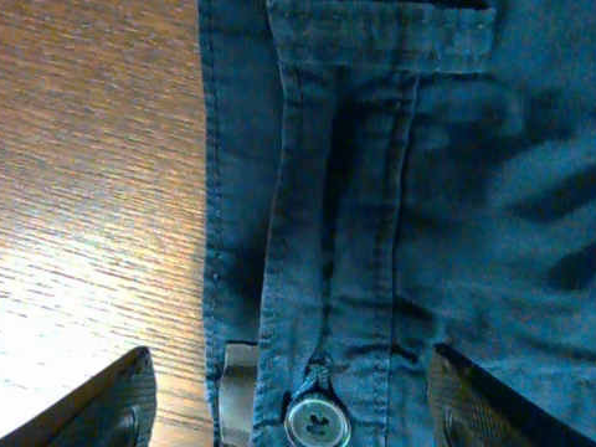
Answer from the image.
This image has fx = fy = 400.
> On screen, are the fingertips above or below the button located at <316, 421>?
In the picture, the fingertips are above the button located at <316, 421>.
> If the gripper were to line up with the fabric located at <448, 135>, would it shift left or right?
Right, judging by the image.
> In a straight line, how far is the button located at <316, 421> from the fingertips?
It measures 30 millimeters.
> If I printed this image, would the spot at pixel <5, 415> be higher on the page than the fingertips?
No.
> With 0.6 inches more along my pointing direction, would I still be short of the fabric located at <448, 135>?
Yes
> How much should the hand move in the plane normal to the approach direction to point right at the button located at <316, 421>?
You'd move 7 millimeters right and 28 millimeters down.
